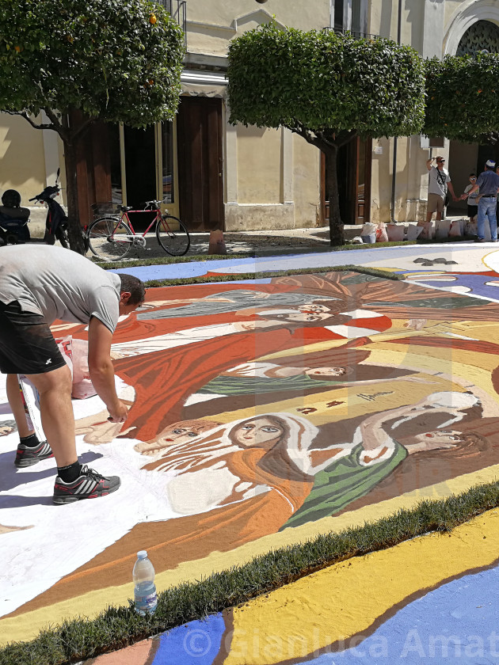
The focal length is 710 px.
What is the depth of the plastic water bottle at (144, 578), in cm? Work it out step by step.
Edge pixels: (142, 550), (146, 613)
Physical size ≈ 24.4 cm
Apparent size = sqrt((146 - 142)^2 + (613 - 550)^2) = 63 px
Depth = focal length * physical size / apparent size = 710 * 24.4 / 63 = 275.0 cm
